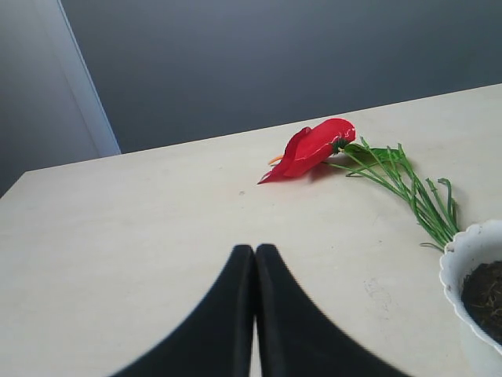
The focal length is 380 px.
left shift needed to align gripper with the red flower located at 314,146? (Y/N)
N.
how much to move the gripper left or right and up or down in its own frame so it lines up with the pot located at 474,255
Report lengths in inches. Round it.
7 in right; 4 in down.
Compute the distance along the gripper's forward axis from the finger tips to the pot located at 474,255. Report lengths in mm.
155 mm.
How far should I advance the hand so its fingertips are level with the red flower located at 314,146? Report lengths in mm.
413 mm.
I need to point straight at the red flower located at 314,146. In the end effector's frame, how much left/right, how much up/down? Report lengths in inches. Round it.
4 in right; 3 in down.
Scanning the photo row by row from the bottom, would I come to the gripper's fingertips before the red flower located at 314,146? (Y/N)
Y.
